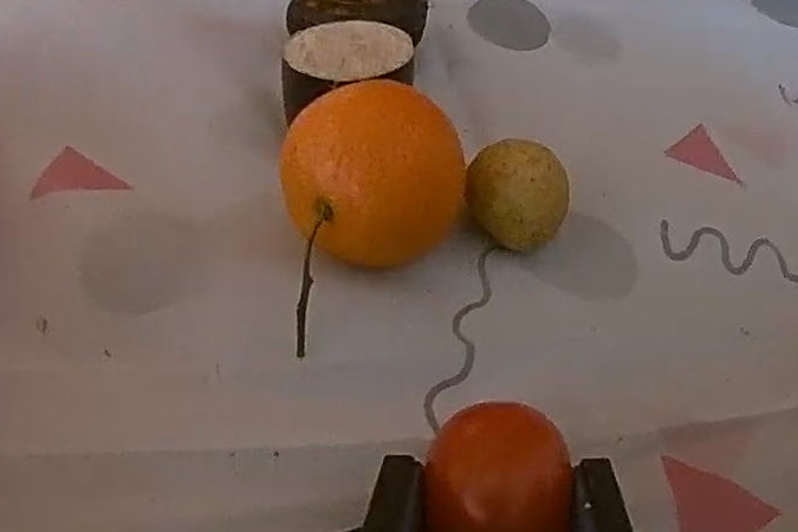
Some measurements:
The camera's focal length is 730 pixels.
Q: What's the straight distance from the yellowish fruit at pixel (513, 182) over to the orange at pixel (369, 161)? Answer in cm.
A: ~4cm
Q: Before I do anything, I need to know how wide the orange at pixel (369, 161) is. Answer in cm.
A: ~4cm
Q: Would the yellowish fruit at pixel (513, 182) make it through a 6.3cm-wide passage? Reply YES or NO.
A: YES
